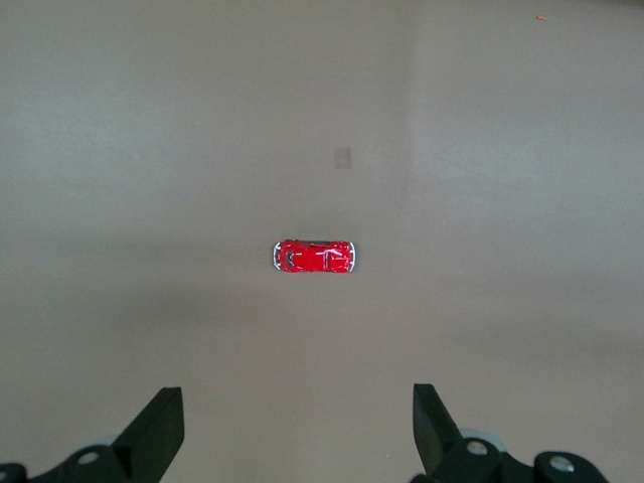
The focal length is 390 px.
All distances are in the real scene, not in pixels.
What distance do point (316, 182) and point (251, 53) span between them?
0.200 metres

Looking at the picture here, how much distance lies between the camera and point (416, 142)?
0.562m

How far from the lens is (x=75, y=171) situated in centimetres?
55.5

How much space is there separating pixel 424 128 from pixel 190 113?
1.093 feet

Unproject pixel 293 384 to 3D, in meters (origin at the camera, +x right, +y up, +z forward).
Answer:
(-0.049, -0.216, 0.604)

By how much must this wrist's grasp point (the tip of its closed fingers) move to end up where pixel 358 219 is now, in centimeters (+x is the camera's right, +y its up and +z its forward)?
(6.0, 10.0, 41.0)

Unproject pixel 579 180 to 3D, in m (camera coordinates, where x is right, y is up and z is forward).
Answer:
(0.376, 0.097, 0.573)

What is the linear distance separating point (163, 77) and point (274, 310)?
36.8 cm

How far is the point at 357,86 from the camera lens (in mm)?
550

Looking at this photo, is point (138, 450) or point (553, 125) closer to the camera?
point (138, 450)

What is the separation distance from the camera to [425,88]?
552mm

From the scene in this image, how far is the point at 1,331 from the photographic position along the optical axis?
582 mm

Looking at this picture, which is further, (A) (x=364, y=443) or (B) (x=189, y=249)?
(A) (x=364, y=443)

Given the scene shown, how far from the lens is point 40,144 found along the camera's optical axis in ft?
1.802

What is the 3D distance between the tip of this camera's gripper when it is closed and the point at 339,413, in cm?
49.1

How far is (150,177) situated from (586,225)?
64.8cm

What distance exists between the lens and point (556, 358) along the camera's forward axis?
0.607 m

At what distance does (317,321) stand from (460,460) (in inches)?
19.59

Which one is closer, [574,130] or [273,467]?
[574,130]

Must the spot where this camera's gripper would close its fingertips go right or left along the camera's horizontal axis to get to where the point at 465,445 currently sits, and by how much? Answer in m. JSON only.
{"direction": "right", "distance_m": 0.049}

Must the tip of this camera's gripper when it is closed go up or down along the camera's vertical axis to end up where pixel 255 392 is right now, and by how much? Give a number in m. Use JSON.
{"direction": "down", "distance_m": 0.166}

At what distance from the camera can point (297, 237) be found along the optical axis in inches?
22.68

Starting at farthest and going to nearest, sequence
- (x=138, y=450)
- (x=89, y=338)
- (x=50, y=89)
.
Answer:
(x=89, y=338) → (x=50, y=89) → (x=138, y=450)

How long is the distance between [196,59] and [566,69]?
524 mm

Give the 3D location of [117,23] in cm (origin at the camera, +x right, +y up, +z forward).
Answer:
(-28.6, 30.6, 53.2)

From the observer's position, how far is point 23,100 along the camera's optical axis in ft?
1.775

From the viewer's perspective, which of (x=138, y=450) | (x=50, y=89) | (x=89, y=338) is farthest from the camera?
(x=89, y=338)
